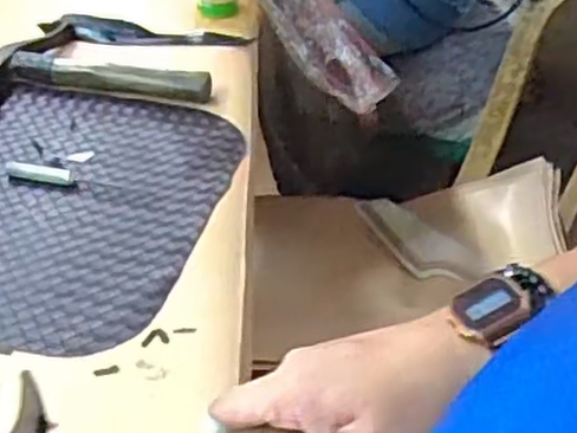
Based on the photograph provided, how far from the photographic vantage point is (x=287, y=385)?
37.2 centimetres

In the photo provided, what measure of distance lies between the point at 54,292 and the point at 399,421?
26.6cm

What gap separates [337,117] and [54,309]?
25.83 inches

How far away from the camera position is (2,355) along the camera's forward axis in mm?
497

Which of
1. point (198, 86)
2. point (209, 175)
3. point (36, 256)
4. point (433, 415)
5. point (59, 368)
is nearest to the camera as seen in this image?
point (433, 415)

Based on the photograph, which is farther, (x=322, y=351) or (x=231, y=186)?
(x=231, y=186)

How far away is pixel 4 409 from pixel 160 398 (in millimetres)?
88

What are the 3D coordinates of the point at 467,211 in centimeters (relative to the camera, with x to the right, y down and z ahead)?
(23.8, -0.8, 111.8)

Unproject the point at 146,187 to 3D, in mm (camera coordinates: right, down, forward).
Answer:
(-105, -22, 609)

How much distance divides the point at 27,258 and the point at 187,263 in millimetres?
108

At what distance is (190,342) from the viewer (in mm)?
502

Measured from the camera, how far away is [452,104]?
1.129 metres

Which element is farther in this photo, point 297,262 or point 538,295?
point 297,262

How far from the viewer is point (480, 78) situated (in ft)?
3.676

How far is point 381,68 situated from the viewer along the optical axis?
3.011 ft

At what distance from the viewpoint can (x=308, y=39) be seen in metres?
0.878

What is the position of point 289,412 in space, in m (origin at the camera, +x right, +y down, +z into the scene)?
(0.000, 0.085, 0.369)

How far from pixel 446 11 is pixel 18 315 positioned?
0.753 meters

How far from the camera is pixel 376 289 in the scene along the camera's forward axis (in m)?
1.037

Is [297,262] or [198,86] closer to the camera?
[198,86]

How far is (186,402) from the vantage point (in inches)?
18.64

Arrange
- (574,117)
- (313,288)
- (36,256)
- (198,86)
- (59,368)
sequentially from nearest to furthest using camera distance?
(59,368) → (36,256) → (198,86) → (313,288) → (574,117)

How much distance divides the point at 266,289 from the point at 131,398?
0.555 metres
